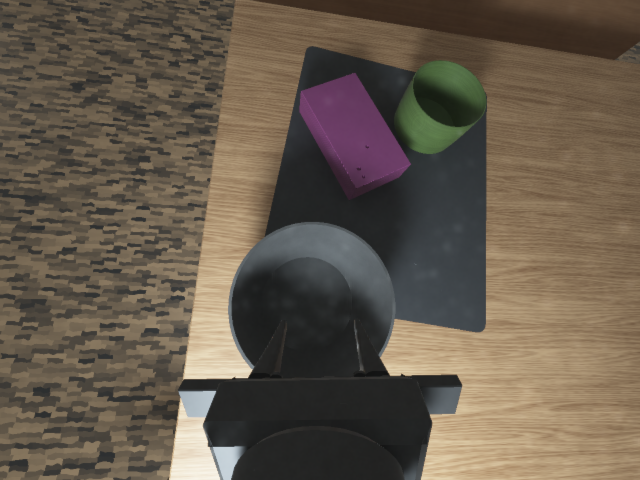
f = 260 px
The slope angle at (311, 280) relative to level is 0°.
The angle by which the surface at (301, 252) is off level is 62°.
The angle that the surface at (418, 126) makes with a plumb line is 1°.
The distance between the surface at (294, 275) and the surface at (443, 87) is 16 inches.
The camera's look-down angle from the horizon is 75°.
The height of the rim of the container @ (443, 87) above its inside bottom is 3 inches.
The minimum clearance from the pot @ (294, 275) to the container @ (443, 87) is 8 inches.
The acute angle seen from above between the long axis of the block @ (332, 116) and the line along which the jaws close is 64°.
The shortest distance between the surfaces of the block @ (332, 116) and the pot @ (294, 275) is 3 inches.
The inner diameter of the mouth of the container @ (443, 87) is 4 inches.
